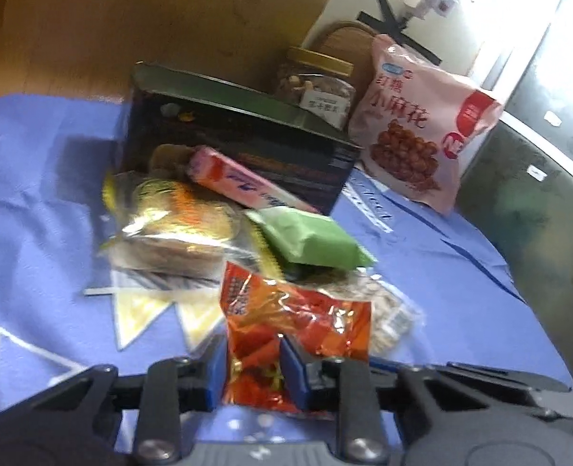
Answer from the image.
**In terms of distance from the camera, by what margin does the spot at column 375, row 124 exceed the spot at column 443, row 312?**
Approximately 21.7 cm

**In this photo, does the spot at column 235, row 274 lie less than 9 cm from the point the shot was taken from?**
No

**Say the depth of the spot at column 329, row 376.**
Approximately 10.0 cm

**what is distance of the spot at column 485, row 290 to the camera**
Approximately 41.5 cm

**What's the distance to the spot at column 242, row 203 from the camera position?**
Approximately 25.7 cm

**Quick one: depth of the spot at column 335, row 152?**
Approximately 29.9 cm

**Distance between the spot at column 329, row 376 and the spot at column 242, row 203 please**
Approximately 17.5 cm

